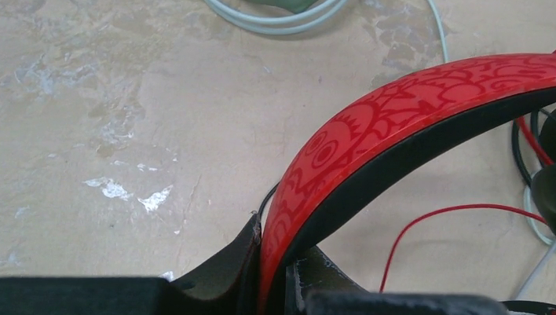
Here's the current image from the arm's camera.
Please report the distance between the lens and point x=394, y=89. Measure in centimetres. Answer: 9.4 centimetres.
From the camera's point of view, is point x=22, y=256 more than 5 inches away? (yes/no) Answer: Yes.
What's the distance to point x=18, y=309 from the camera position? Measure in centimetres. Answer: 3.4 centimetres.
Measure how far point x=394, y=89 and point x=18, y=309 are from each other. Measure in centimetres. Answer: 9.1 centimetres.
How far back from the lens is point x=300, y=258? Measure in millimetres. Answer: 98 millimetres.
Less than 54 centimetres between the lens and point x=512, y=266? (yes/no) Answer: Yes.
